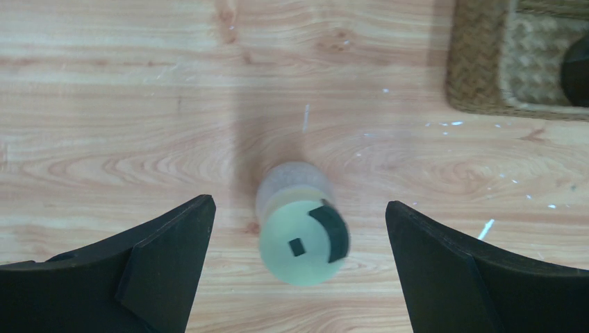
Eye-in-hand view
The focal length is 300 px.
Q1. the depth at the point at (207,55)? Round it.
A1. roughly 9 in

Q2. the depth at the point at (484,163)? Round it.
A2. roughly 11 in

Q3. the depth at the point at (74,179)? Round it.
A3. roughly 10 in

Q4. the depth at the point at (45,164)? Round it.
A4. roughly 9 in

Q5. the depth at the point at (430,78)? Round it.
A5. roughly 10 in

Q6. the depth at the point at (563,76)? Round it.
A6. roughly 10 in

